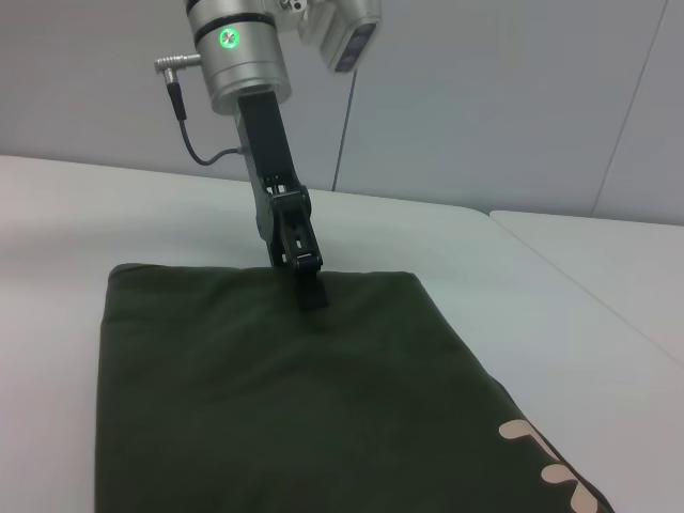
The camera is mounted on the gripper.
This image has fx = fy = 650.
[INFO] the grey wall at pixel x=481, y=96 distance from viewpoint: 83 centimeters
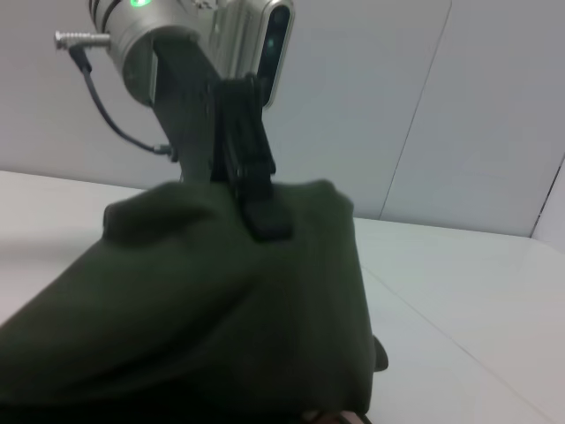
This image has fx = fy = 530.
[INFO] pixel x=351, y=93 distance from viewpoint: 90 centimeters
